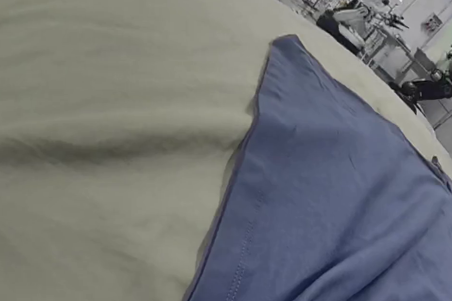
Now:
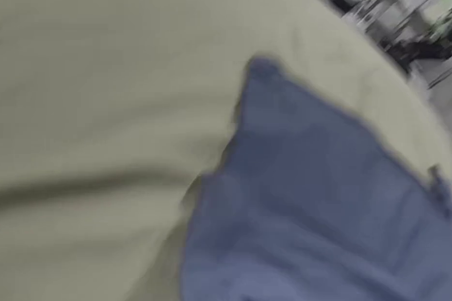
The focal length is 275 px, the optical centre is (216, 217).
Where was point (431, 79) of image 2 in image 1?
[436, 120]
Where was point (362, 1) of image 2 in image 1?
[367, 46]
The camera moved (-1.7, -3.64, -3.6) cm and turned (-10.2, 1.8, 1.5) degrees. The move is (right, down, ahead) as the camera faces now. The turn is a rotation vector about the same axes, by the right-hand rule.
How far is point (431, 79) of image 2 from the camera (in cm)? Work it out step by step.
Same point in image 1: (436, 120)
Lens distortion: too large to triangulate
Estimated depth ≈ 256.7 cm
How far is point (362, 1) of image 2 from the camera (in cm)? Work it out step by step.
Same point in image 1: (367, 46)
Lens distortion: too large to triangulate
Estimated depth ≈ 278.8 cm
